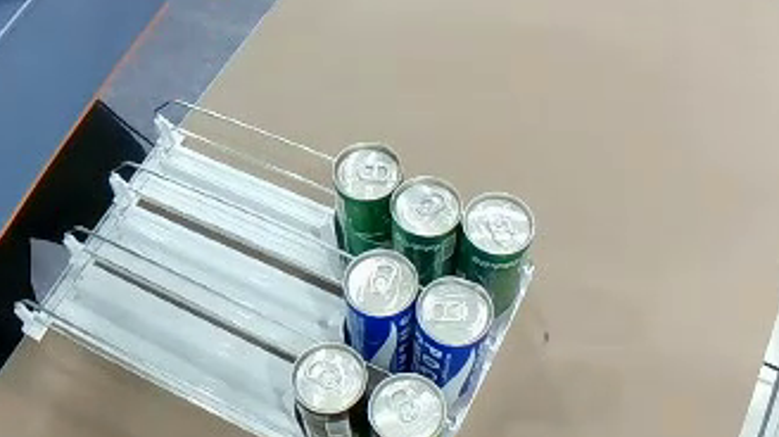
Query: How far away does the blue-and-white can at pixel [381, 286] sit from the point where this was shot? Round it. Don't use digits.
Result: Twenty-three inches
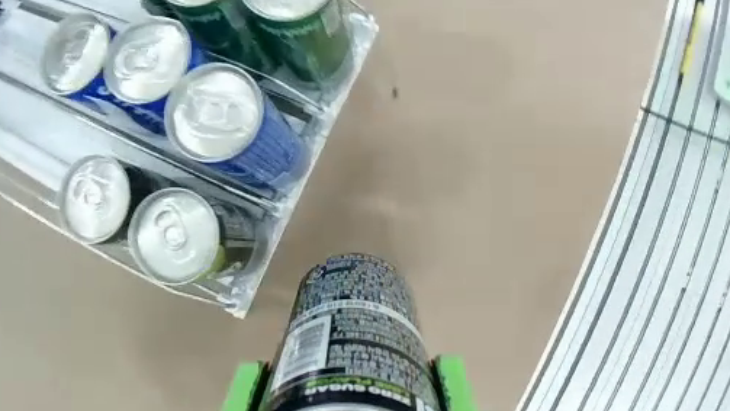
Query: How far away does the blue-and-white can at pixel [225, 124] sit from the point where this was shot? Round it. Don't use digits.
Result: Ten inches
